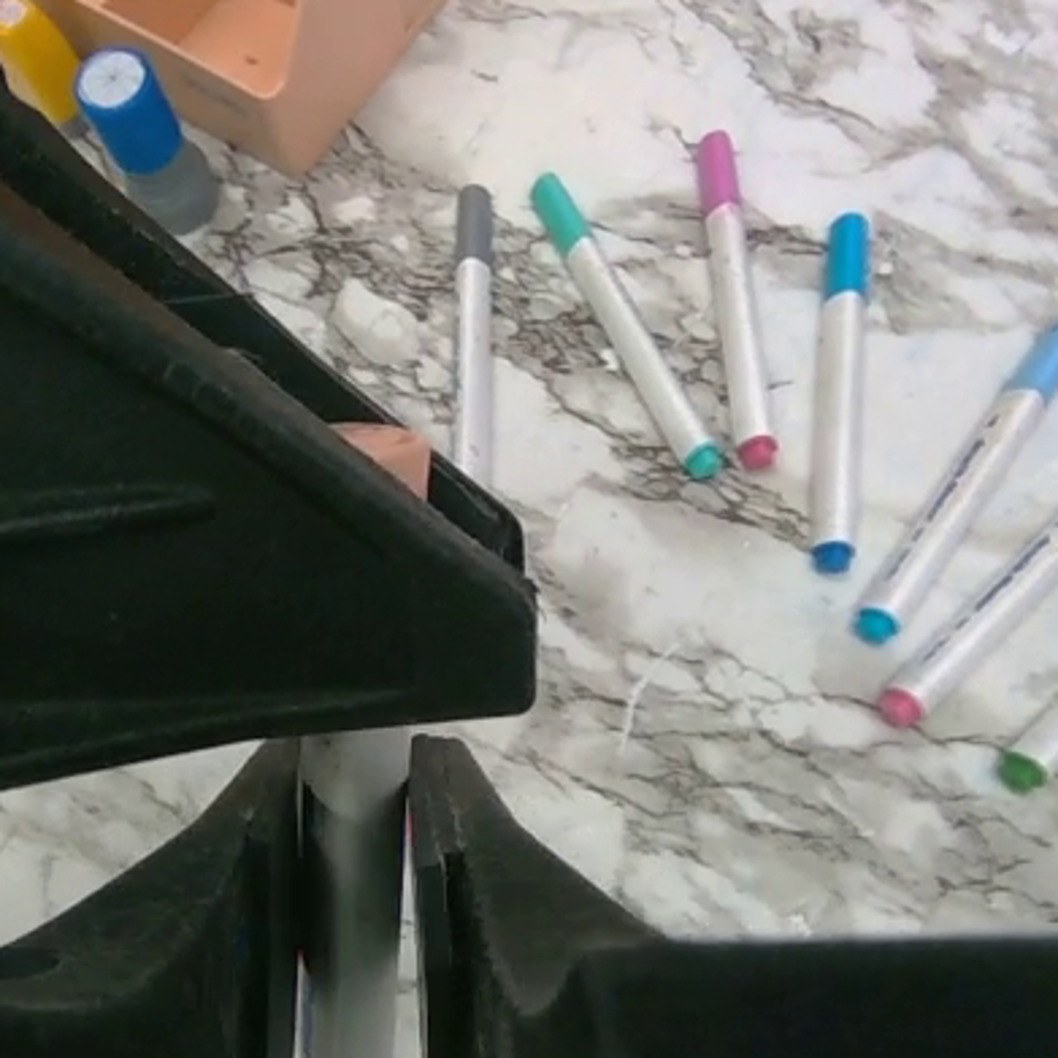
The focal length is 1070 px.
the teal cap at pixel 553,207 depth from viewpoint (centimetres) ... 37
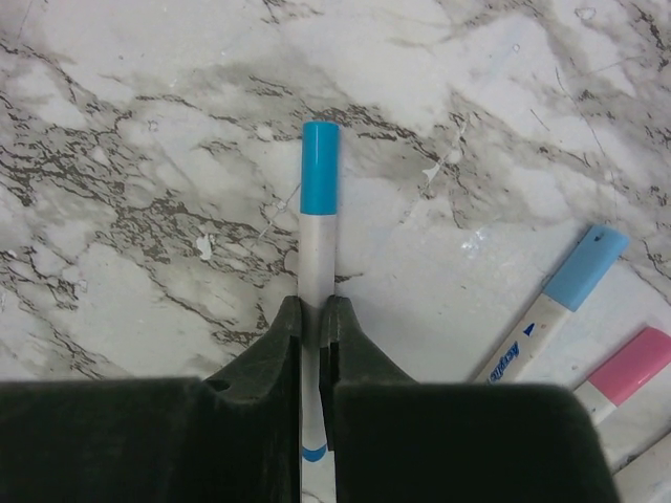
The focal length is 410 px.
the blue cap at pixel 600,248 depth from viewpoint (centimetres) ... 14
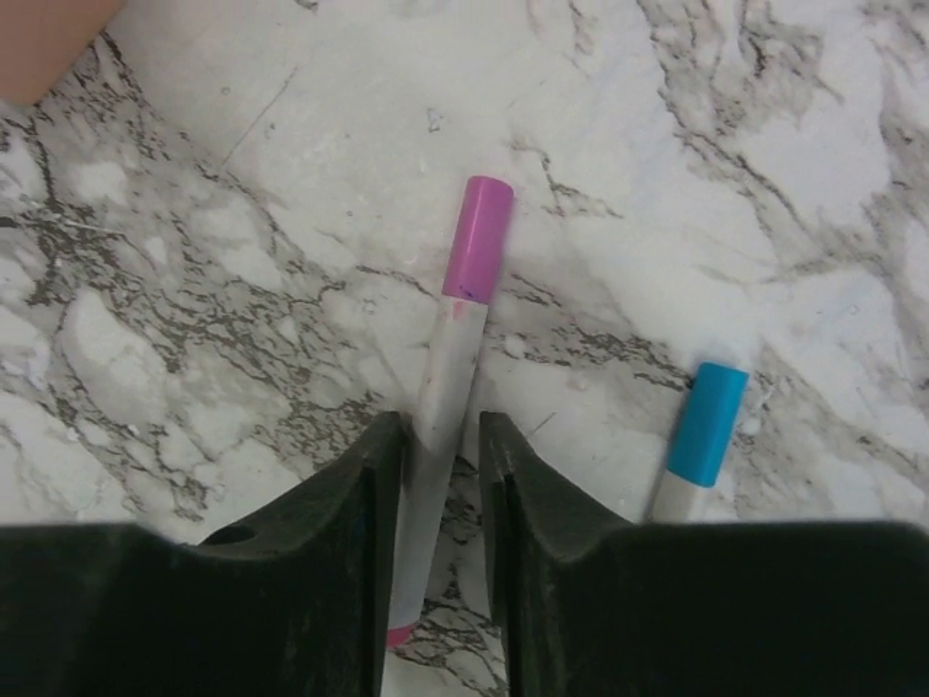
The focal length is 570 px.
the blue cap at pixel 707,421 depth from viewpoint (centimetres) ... 14
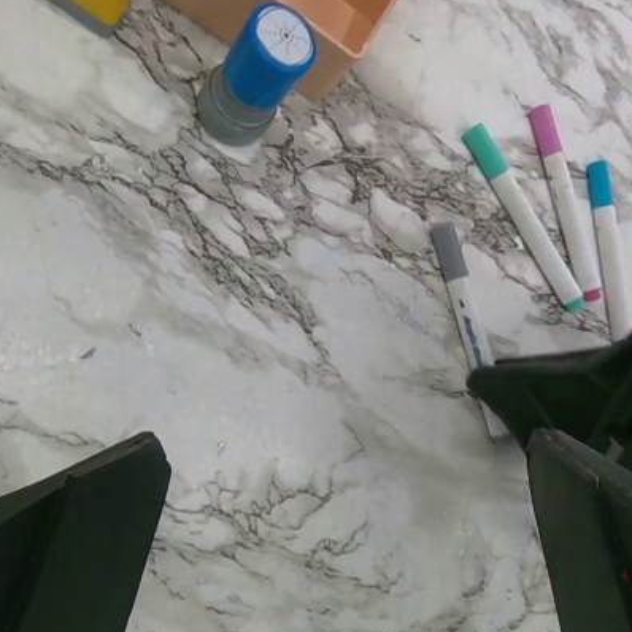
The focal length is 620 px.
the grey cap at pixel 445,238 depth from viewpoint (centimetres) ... 33
